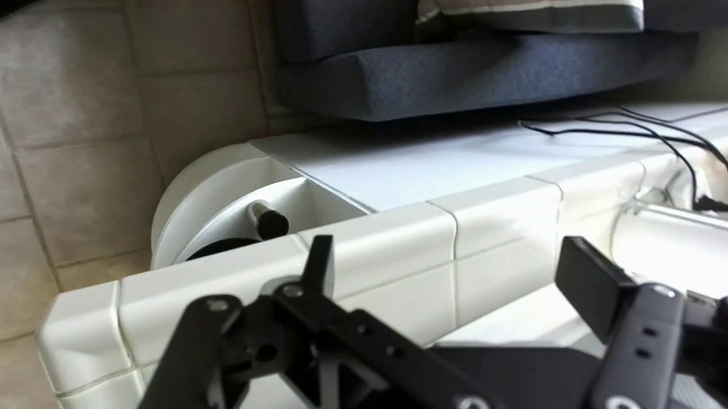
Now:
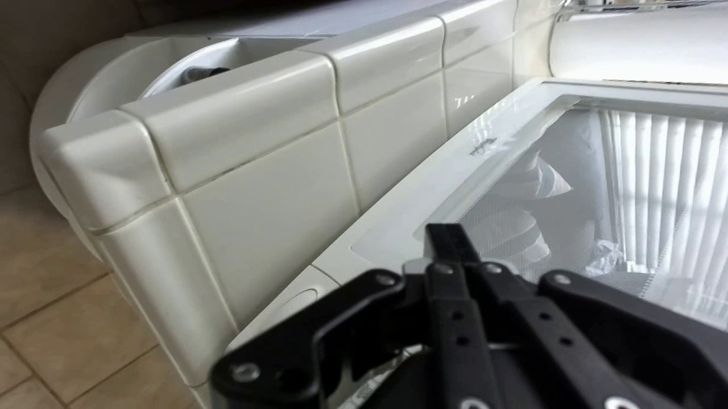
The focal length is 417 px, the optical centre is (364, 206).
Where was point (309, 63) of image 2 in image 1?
[285, 262]
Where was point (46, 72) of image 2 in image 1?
[183, 164]
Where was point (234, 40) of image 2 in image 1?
[302, 179]
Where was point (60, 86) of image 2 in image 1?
[184, 180]
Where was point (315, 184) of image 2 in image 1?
hidden
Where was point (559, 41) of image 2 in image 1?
[626, 232]
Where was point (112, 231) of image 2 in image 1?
[69, 396]
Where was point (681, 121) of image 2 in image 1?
out of view
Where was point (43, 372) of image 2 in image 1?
out of view
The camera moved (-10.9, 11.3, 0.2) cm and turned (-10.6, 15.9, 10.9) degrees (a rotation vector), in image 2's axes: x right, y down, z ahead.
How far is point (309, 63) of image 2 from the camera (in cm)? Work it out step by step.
Match in image 1: (285, 262)
Lens distortion: small
Corrected for the turn = (285, 262) rotated by (10.6, -15.9, -10.9) degrees = (163, 213)
Parallax in y = 213 − 63 = 150 px
Pixels from centre = 213 − 206 = 7 px
Depth = (focal length × move down − pixels from centre × move ahead) / parallax = (417 × 11.3 − 7 × 0.2) / 150 = (4712.1 − 1.4) / 150 = 4710.7 / 150 = 31.4 cm
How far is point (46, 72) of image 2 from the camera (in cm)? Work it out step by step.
Match in image 1: (183, 164)
Lens distortion: small
Corrected for the turn = (183, 164) rotated by (10.6, -15.9, -10.9) degrees = (-2, 124)
Parallax in y = 124 − 72 = 52 px
Pixels from centre = 124 − 206 = -82 px
Depth = (focal length × move down − pixels from centre × move ahead) / parallax = (417 × 11.3 − (-82) × 0.2) / 52 = (4712.1 − (-16.4)) / 52 = 4728.5 / 52 = 90.9 cm
